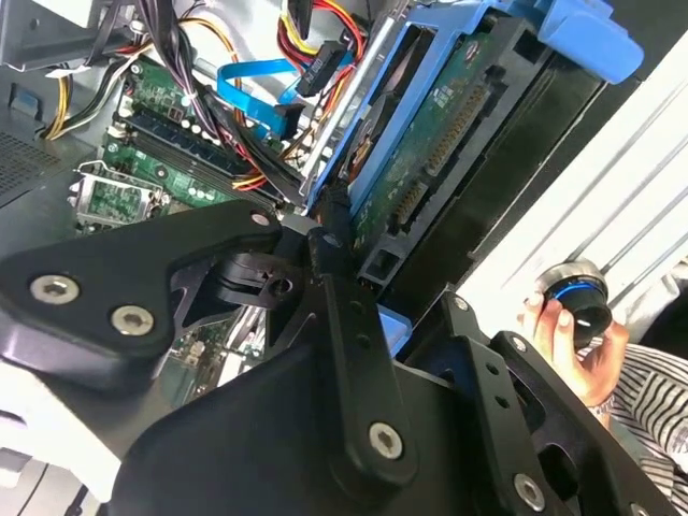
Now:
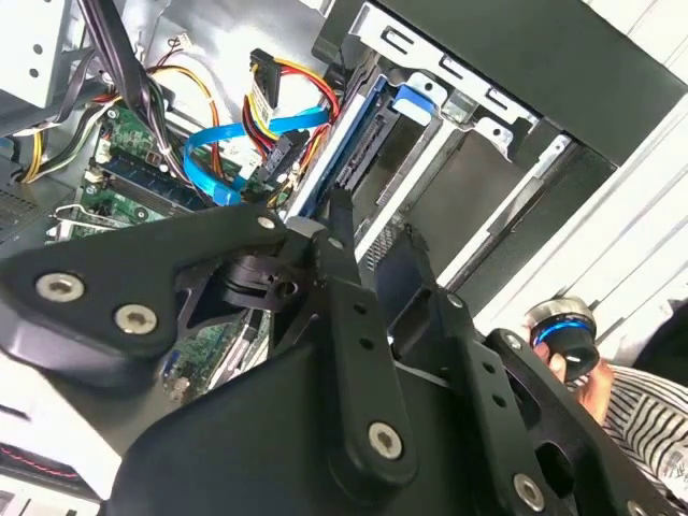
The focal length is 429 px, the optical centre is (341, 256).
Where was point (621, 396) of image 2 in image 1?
[629, 373]
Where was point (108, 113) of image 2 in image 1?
[131, 68]
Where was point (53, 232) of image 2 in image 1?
[75, 188]
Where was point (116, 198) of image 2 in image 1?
[137, 156]
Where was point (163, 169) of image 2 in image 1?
[185, 125]
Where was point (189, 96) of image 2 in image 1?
[211, 52]
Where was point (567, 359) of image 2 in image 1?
[577, 321]
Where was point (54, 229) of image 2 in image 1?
[77, 185]
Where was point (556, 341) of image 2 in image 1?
[568, 301]
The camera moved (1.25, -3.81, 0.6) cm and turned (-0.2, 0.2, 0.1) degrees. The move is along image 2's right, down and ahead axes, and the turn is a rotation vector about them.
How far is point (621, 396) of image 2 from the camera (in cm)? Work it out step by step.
In image 1: (629, 373)
Lens distortion: small
Without the rotation = (629, 373) rotated by (0.2, -0.2, -0.1) degrees = (627, 371)
Parallax in y = 371 - 396 = -25 px
Pixels from centre = 371 - 256 = 115 px
Depth = (focal length * move down - pixels from centre * move ahead) / parallax = (429 * (-3.81) - 115 * 0.6) / (-25) = (-1634.49 - 69) / (-25) = -1703.49 / (-25) = 68.1 cm
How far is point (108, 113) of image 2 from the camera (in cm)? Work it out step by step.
In image 1: (131, 68)
Lens distortion: small
Without the rotation = (131, 68) rotated by (0.2, -0.2, -0.1) degrees = (128, 66)
Parallax in y = 66 - 113 = -47 px
Pixels from centre = 66 - 256 = -190 px
Depth = (focal length * move down - pixels from centre * move ahead) / parallax = (429 * (-3.81) - (-190) * 0.6) / (-47) = (-1634.49 - (-114)) / (-47) = -1520.49 / (-47) = 32.4 cm
